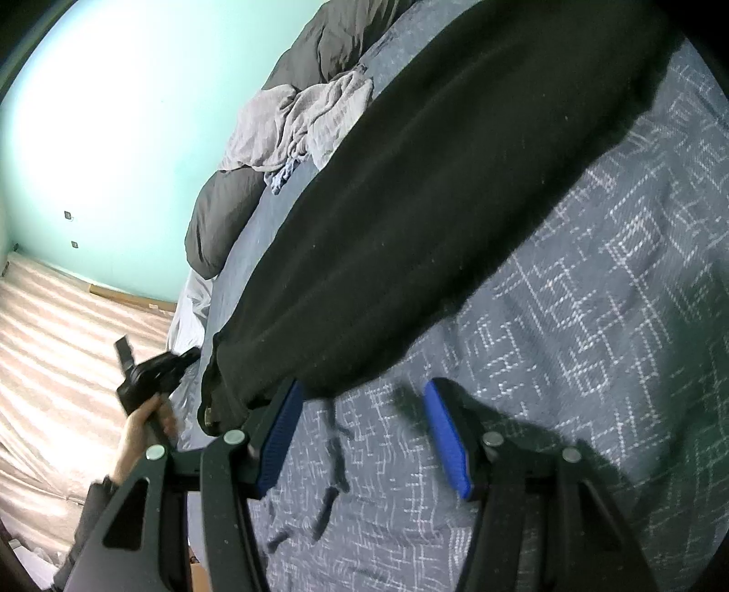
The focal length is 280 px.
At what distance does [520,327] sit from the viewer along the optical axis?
0.312 feet

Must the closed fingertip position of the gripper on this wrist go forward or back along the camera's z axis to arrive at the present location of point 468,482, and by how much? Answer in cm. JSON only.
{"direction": "back", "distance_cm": 6.6}

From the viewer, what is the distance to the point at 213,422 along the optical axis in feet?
1.130

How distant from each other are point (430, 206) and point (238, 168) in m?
0.784

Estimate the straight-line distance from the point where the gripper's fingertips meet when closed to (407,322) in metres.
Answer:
0.038

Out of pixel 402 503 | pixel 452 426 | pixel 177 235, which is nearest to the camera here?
pixel 452 426

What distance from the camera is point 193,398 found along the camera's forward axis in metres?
0.944

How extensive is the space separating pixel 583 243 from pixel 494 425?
77mm

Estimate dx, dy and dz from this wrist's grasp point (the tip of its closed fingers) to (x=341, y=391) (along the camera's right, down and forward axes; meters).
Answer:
(-0.015, 0.015, 0.048)

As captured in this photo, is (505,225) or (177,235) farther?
(177,235)

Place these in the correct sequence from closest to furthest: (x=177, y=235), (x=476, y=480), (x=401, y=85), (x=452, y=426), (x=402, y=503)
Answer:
(x=476, y=480), (x=452, y=426), (x=402, y=503), (x=401, y=85), (x=177, y=235)

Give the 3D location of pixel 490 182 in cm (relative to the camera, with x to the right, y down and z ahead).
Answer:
(5.4, -5.6, 10.2)

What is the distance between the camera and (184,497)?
6.1cm

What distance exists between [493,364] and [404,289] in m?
0.055

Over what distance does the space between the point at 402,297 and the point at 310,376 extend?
8.5cm

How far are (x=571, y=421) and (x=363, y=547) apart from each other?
0.461 ft

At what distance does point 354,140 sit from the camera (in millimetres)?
195

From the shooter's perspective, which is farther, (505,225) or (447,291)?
(447,291)

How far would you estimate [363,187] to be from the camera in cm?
16.8

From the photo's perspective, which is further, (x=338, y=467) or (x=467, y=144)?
(x=338, y=467)

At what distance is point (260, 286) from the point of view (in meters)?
0.310

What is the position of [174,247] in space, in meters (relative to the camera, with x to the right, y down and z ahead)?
(-1.092, -0.374, 1.324)

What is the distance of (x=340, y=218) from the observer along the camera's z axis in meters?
0.183

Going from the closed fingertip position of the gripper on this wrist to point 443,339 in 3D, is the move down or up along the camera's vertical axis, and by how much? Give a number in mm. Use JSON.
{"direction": "up", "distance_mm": 24}

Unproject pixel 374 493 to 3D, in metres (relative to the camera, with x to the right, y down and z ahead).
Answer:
(0.006, 0.103, 0.135)

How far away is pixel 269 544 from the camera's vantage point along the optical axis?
208 millimetres

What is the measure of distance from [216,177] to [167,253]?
0.837 meters
